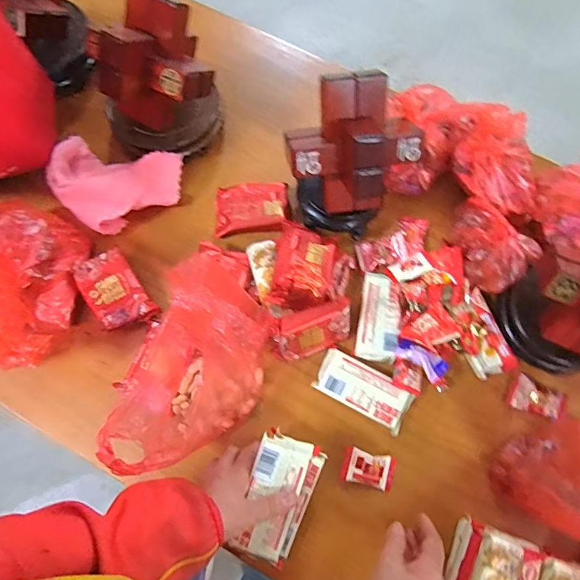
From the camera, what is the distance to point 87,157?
773mm

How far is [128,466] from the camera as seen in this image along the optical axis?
1.579ft

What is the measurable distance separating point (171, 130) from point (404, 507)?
0.674 m

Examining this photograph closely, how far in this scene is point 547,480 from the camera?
0.595 meters

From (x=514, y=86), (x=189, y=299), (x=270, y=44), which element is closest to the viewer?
(x=189, y=299)

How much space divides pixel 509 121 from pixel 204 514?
0.615 m

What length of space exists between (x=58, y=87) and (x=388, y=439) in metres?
0.813

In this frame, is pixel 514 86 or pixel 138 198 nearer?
pixel 138 198

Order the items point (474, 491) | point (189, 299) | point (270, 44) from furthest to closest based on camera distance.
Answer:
point (270, 44)
point (474, 491)
point (189, 299)

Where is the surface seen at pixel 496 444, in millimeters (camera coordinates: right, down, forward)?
(292, 219, 623)

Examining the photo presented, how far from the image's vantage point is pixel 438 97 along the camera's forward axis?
2.453 ft

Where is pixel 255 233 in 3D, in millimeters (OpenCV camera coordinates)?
(-57, -92, 729)

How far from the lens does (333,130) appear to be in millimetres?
578

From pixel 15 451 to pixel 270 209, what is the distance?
1173 mm

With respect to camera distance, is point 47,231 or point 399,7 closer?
point 47,231

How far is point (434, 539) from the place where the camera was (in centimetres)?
49.4

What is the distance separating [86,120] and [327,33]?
61.57 inches

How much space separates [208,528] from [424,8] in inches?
93.52

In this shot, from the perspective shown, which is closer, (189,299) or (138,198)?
(189,299)

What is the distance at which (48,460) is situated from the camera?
1322 millimetres

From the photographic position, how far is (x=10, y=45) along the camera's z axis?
0.572 m

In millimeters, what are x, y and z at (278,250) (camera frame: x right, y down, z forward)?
(-18, -58, 650)

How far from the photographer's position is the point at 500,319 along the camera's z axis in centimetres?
67.4
